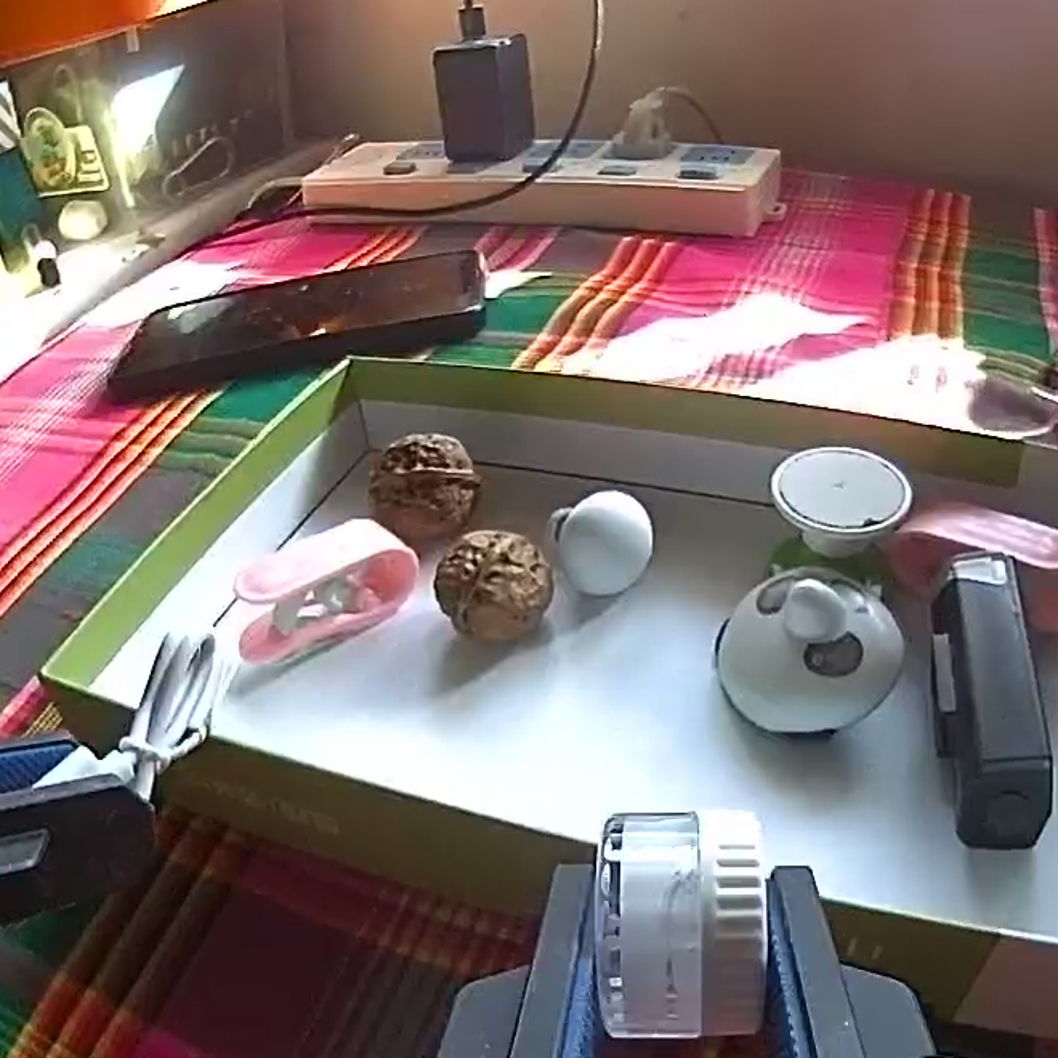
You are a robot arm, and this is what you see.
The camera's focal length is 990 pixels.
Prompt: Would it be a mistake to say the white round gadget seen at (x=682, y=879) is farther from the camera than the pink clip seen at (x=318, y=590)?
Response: yes

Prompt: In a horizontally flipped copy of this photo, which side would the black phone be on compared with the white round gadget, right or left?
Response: right

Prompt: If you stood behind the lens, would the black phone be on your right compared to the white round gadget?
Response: no

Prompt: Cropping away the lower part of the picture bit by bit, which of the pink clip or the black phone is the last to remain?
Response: the black phone

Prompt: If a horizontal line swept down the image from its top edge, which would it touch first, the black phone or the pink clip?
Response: the black phone

